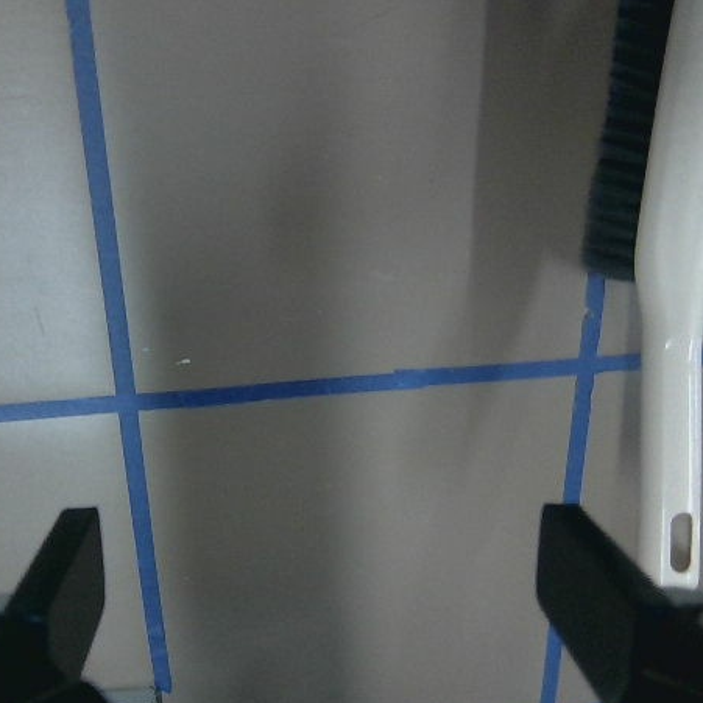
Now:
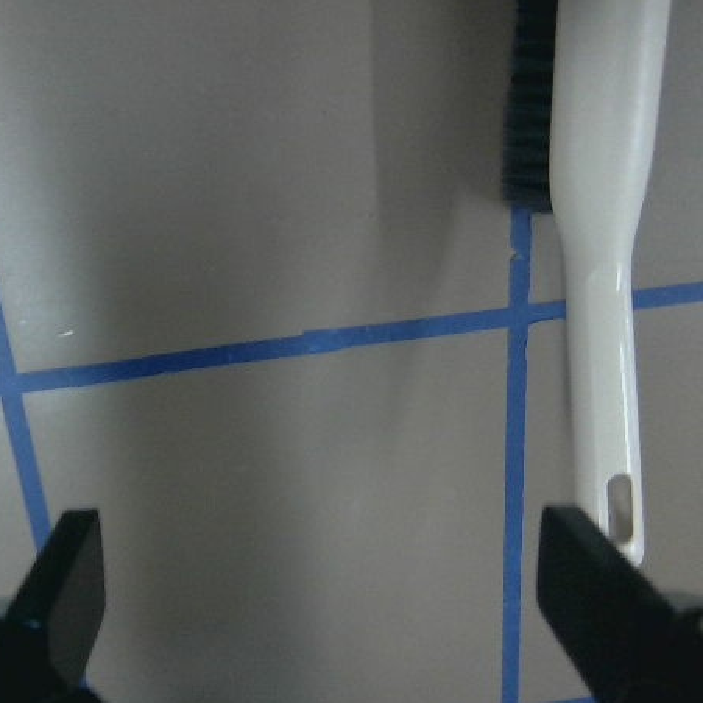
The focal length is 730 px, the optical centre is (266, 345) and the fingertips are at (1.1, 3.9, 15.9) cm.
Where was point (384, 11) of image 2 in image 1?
[492, 98]
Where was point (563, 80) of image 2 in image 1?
[655, 171]
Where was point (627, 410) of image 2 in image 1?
[692, 458]
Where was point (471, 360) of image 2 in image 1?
[541, 402]
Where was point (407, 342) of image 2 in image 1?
[486, 383]
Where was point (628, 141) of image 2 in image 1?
out of view
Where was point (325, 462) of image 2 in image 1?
[402, 485]
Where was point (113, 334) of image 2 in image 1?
[223, 364]
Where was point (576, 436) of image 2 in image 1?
[644, 479]
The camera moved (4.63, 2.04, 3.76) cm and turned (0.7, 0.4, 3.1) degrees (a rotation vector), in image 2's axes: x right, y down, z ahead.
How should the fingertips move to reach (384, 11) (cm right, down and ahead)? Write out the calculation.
Match in image 1: (492, 98)
Lens distortion: small
Corrected for the turn = (492, 98) rotated by (-0.7, -0.4, -3.1) degrees = (472, 97)
Disparity in x = 472 - 384 = 88 px
Pixels from centre = 472 - 266 = 206 px
Depth = (focal length · move right - pixels from centre · move ahead) / disparity = (730 · 4.63 - 206 · 3.76) / 88 = (3379.9 - 774.56) / 88 = 2605.34 / 88 = 29.6 cm
Right of the camera = (x - centre x) · depth / focal length = (384 - 266) · 29.6 / 730 = 4.8 cm
Down from the camera = (y - centre y) · depth / focal length = (11 - 345) · 29.6 / 730 = -13.5 cm
From the fingertips = (right, down, depth) - fingertips = (4.8, -13.5, 29.6) - (1.1, 3.9, 15.9) = (3.7, -17.4, 13.7) cm
Is that point where the fingertips would close? no
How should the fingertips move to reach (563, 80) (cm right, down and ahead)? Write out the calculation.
Match in image 1: (655, 171)
Lens distortion: small
Corrected for the turn = (655, 171) rotated by (-0.7, -0.4, -3.1) degrees = (638, 161)
Disparity in y = 161 - 80 = 81 px
Pixels from centre = 161 - 345 = -184 px
Depth = (focal length · move down - pixels from centre · move ahead) / disparity = (730 · 2.04 - (-184) · 3.76) / 81 = (1489.2 - (-691.84)) / 81 = 2181.04 / 81 = 26.9 cm
Right of the camera = (x - centre x) · depth / focal length = (563 - 266) · 26.9 / 730 = 10.9 cm
Down from the camera = (y - centre y) · depth / focal length = (80 - 345) · 26.9 / 730 = -9.8 cm
From the fingertips = (right, down, depth) - fingertips = (10.9, -9.8, 26.9) - (1.1, 3.9, 15.9) = (9.8, -13.7, 11.0) cm
Is that point where the fingertips would close? no
